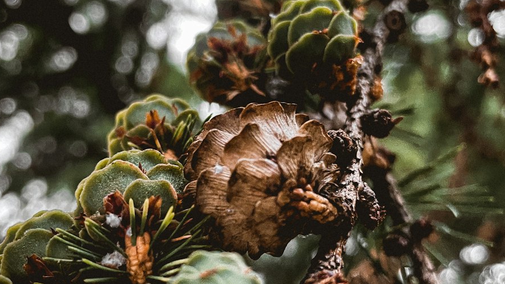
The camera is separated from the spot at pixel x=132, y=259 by 139 millimeters.
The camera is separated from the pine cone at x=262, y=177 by 142 millimeters.
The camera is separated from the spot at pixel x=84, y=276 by 145 millimeters.
